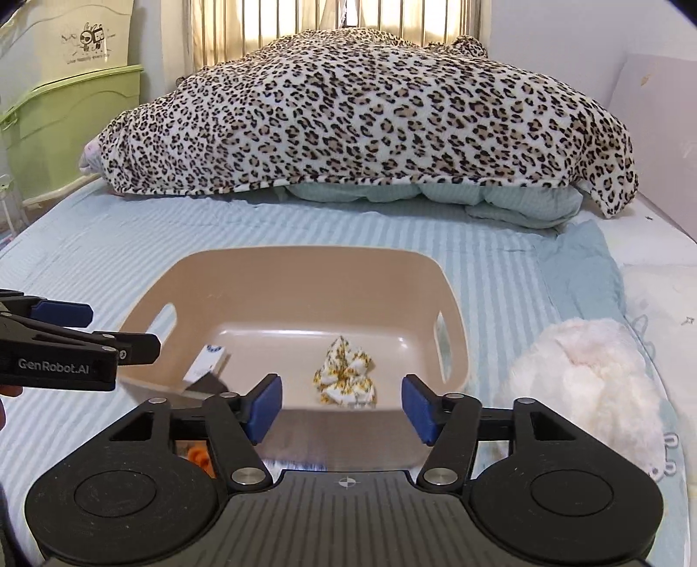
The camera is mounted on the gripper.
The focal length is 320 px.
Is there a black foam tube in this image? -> No
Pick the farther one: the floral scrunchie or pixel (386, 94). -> Pixel (386, 94)
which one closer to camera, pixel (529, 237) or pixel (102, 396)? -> Pixel (102, 396)
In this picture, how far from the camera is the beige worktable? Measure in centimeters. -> I can't spot any beige worktable.
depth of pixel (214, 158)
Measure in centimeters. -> 66.6 cm
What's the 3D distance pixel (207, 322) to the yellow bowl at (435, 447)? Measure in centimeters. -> I'd need a view that shows the yellow bowl, and this one doesn't.
